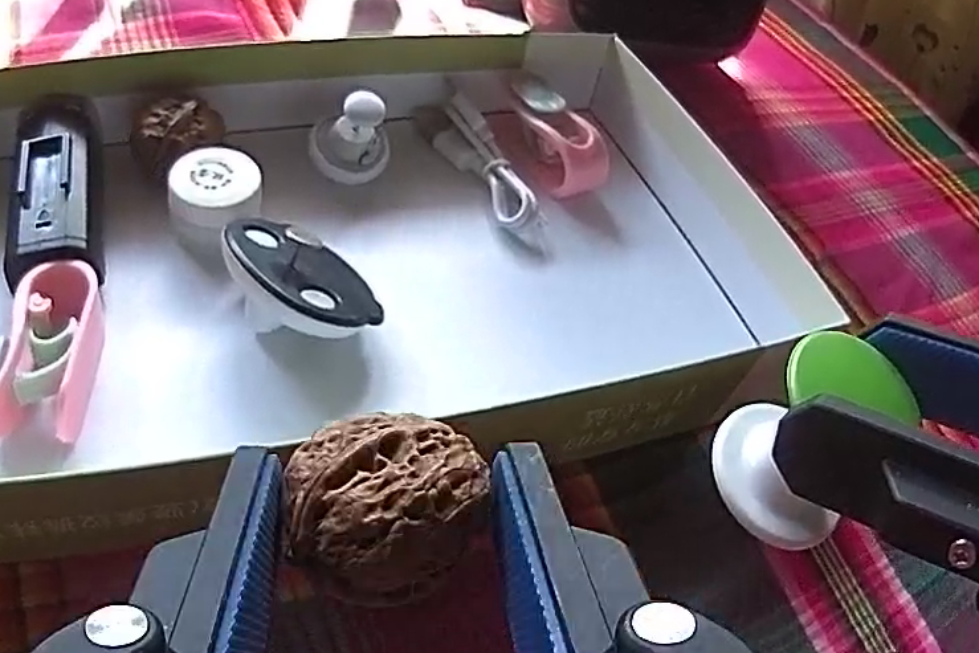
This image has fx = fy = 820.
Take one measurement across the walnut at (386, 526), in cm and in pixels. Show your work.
True span: about 2.7 cm
Opposite edges: (386, 413), (386, 603)
Span in pixels = 603 - 413 = 190 px
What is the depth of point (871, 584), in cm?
18.1
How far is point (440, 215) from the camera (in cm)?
25.7
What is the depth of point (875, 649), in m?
0.167
